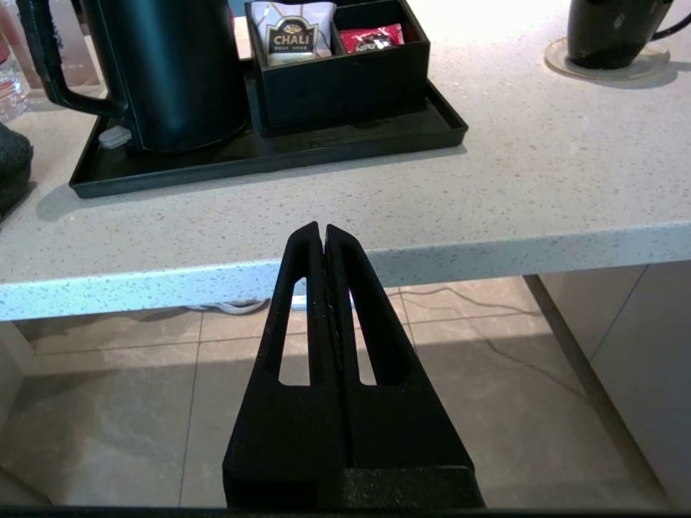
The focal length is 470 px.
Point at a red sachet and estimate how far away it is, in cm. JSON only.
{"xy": [353, 37], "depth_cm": 50.7}
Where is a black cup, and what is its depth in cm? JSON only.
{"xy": [612, 24], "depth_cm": 47.6}
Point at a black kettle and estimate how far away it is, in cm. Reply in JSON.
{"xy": [164, 42], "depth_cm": 40.5}
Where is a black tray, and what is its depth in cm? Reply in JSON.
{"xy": [420, 126], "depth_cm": 46.0}
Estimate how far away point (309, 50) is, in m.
0.48
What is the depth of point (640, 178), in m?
0.37
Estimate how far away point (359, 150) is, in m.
0.43
